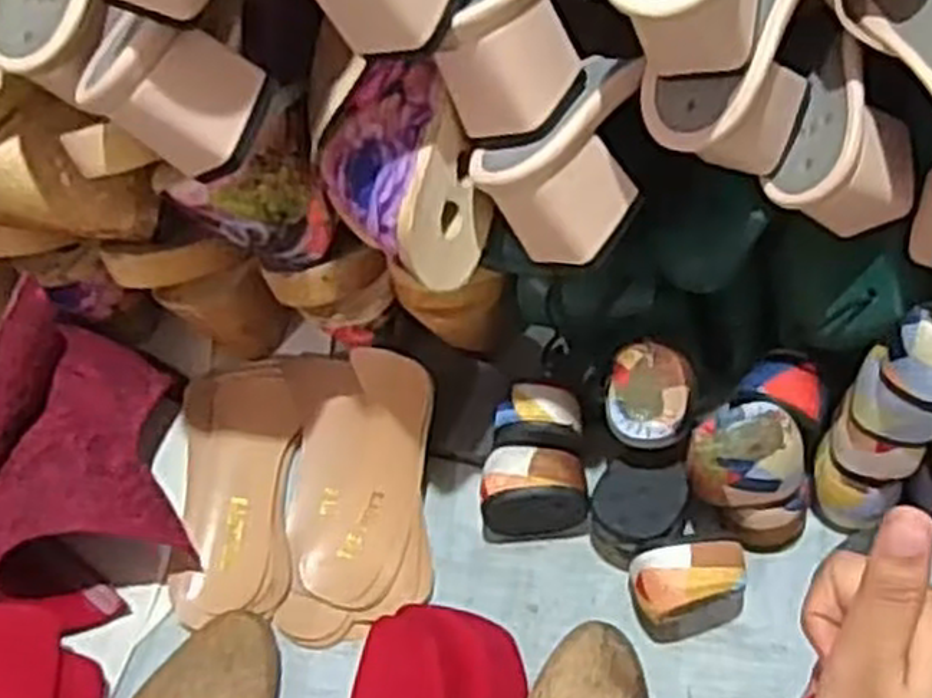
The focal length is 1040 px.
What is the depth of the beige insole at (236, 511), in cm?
62.6
